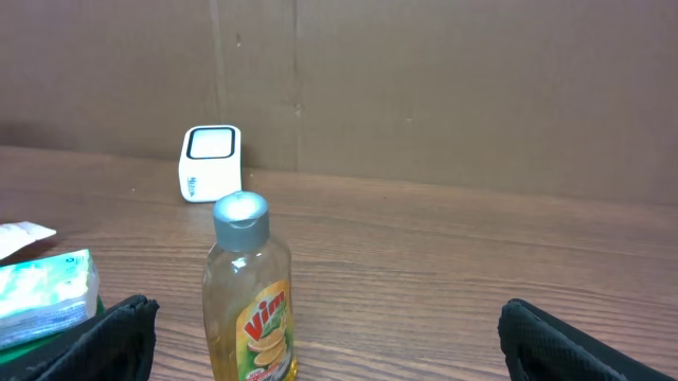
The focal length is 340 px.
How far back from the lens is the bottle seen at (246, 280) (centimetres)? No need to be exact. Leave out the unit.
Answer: 20
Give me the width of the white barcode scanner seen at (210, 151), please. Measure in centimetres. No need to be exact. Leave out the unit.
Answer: 9
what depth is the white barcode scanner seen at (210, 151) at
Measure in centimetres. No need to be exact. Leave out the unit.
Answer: 53
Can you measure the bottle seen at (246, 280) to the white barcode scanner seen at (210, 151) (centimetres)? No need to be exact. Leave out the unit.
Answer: 38
